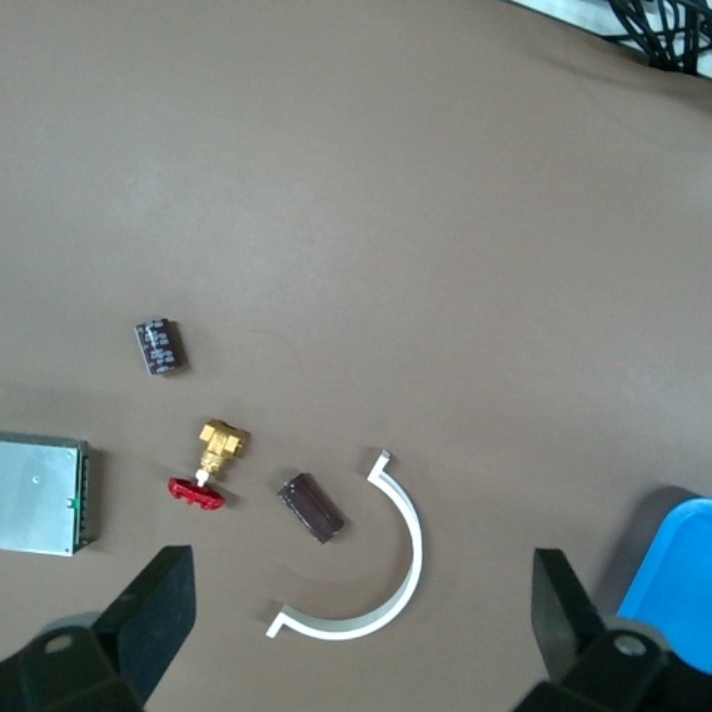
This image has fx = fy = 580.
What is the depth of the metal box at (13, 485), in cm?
51.9
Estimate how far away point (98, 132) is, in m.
0.527
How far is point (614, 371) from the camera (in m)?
0.518
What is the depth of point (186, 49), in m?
0.521
